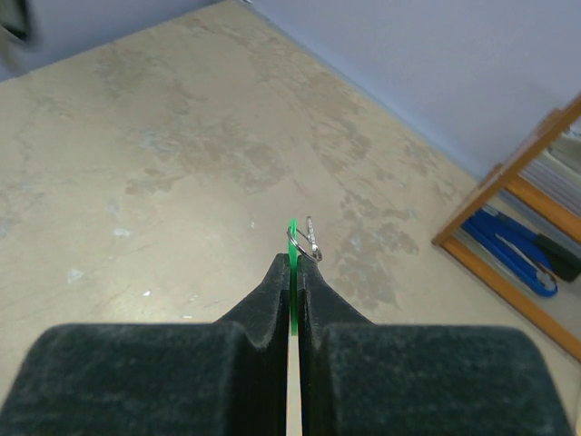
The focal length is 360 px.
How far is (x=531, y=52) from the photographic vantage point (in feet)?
1.486

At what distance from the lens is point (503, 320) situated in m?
0.455

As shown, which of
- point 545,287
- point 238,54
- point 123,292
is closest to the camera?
point 123,292

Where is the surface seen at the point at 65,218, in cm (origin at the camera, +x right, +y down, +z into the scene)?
(-28.4, -0.5, 43.4)

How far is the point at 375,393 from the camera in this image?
0.100 ft

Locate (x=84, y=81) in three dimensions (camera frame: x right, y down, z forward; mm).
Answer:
(-329, -220, 548)

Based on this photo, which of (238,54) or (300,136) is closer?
(300,136)

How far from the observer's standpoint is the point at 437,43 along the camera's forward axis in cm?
52.8

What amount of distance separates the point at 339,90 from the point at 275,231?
0.310 m

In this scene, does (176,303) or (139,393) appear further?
(176,303)

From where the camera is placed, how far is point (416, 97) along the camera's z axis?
1.968 ft

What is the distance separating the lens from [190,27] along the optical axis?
652 mm

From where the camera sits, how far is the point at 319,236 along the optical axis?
47.6cm

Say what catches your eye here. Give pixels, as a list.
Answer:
- green-headed key (292,239)

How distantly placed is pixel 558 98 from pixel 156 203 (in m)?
0.543

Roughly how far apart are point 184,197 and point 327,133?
245mm

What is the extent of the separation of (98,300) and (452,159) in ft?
1.808

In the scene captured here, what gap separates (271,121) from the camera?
0.566 metres
